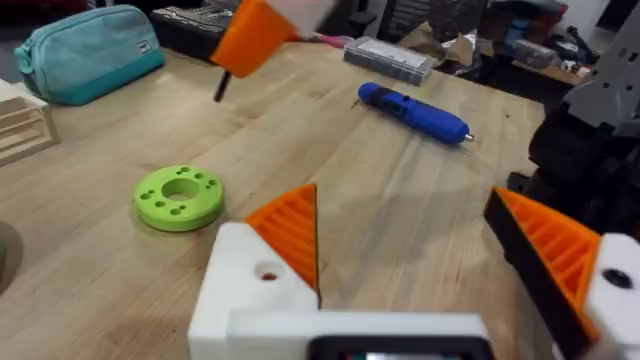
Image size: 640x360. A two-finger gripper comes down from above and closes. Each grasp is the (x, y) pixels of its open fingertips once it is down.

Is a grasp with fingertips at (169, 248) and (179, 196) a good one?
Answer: Yes

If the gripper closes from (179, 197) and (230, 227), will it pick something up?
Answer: Yes

